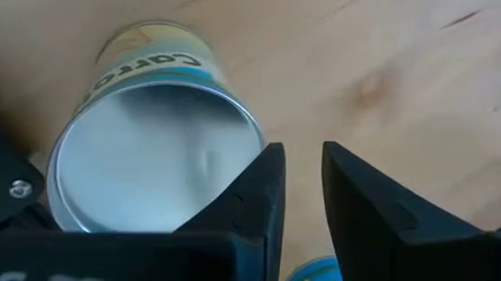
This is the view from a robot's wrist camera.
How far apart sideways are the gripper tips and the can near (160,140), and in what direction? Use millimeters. 45 mm left
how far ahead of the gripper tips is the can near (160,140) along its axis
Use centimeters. around 1.3 cm
